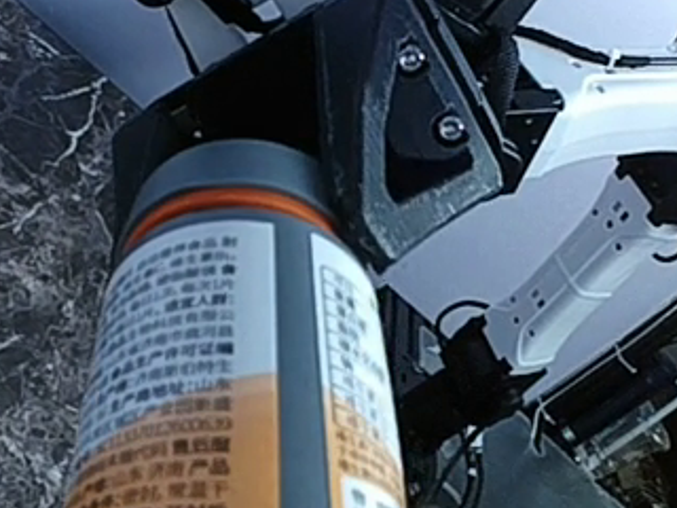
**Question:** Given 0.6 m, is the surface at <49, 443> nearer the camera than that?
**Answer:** Yes.

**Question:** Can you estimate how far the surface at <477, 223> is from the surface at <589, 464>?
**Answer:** Around 0.44 m.

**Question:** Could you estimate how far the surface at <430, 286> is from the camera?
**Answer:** Around 0.90 m.

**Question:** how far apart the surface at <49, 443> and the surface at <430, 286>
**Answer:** Around 0.58 m.

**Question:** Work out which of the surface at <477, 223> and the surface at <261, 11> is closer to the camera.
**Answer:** The surface at <261, 11>.

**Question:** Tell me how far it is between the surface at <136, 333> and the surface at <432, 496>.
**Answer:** Around 0.60 m.

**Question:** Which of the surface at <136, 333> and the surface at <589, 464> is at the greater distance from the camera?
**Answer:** The surface at <589, 464>.

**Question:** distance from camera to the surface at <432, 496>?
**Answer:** Around 0.66 m.

